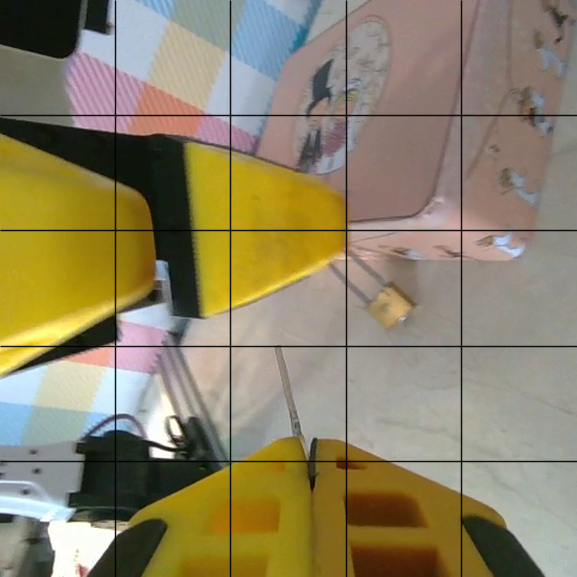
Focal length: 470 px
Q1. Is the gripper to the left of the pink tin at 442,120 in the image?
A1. yes

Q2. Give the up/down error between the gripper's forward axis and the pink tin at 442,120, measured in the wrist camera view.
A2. 43 millimetres up

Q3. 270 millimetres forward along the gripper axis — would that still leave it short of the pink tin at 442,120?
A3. no

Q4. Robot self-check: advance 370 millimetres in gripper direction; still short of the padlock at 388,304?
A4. no

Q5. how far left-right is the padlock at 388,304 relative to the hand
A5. 59 millimetres right

